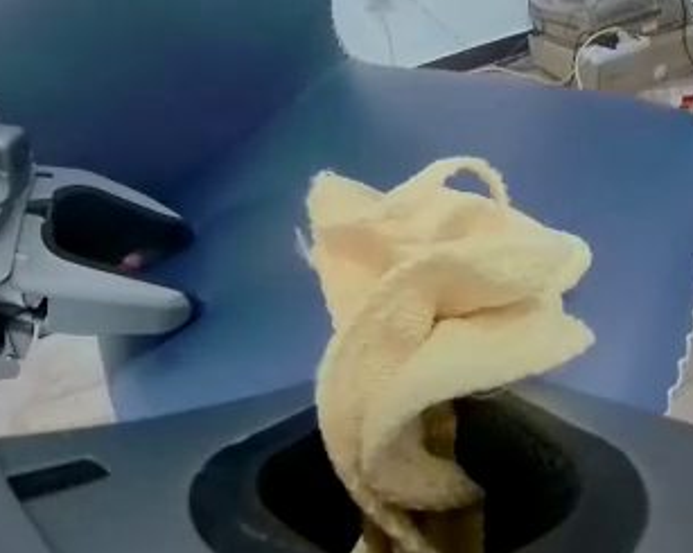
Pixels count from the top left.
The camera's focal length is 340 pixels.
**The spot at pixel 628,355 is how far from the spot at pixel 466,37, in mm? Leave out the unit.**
1255

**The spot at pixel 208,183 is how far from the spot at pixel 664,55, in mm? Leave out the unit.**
1255

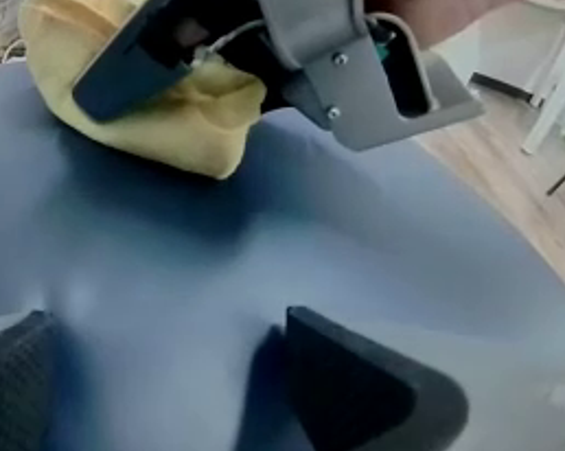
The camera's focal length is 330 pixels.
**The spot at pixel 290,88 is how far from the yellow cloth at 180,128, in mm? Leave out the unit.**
57

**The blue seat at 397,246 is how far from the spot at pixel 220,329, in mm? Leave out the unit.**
105

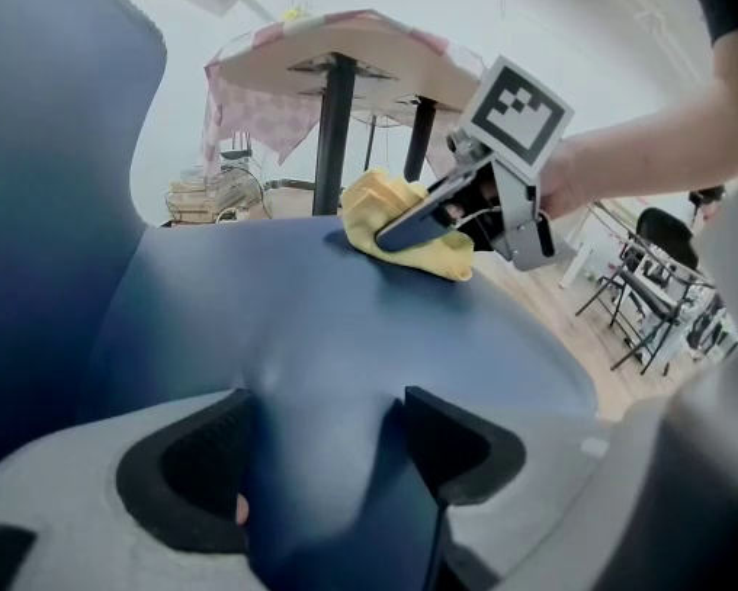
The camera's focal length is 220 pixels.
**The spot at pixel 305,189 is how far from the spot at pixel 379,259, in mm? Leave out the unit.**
2177

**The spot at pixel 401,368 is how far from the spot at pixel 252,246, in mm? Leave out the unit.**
183

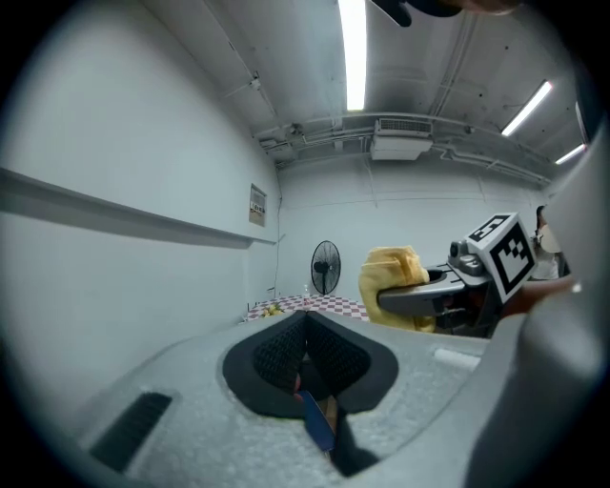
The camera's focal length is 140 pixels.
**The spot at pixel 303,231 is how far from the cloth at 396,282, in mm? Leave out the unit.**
2499

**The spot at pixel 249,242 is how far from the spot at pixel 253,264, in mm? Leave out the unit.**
327

